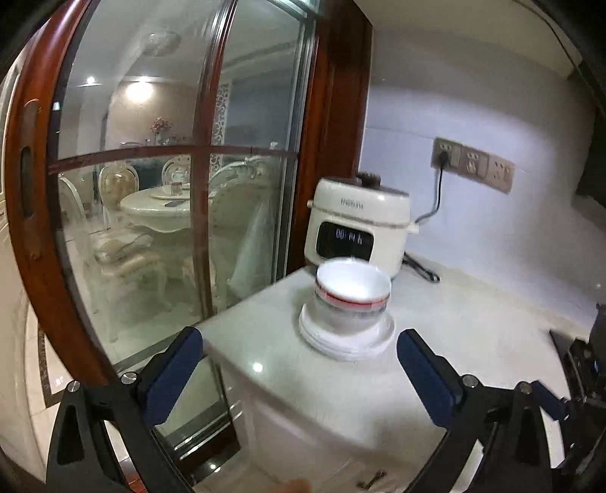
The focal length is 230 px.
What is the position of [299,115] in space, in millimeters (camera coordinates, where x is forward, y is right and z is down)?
(535, -1, -380)

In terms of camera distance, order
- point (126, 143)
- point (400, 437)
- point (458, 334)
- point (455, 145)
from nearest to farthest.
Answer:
point (400, 437) → point (126, 143) → point (458, 334) → point (455, 145)

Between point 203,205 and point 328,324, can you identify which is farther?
point 203,205

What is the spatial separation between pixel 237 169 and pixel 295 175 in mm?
187

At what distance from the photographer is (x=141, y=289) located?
1.190 feet

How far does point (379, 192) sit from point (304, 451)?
0.475 m

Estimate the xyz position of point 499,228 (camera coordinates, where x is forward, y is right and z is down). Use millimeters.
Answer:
(461, 544, -84)

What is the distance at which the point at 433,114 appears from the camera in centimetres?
47.9

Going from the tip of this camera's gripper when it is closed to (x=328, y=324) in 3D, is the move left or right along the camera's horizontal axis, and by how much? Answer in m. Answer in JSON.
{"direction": "right", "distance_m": 0.038}

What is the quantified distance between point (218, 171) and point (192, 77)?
7.90 inches

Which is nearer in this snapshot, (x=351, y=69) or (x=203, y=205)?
(x=203, y=205)

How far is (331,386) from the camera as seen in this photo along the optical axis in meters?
0.258

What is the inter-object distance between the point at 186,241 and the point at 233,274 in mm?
166

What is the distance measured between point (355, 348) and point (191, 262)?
346 millimetres

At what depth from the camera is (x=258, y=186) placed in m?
0.531

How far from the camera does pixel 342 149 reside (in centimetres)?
62.3

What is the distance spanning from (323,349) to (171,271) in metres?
0.318

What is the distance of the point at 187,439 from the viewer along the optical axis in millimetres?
531

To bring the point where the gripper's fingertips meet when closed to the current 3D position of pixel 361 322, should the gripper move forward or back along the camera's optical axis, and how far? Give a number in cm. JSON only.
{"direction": "forward", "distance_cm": 15.6}

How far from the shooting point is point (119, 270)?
315 mm

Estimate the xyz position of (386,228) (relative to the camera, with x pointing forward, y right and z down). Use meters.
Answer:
(0.392, 0.153, -0.055)

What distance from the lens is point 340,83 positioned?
0.549 metres

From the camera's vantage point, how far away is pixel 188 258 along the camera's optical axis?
0.429 m

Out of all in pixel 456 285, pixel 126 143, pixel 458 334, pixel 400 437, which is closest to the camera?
pixel 400 437

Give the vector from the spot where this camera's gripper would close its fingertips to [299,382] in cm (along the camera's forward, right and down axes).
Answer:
(12.9, 0.0, 11.7)

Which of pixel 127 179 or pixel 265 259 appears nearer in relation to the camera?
pixel 127 179

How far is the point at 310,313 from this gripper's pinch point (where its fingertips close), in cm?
21.1
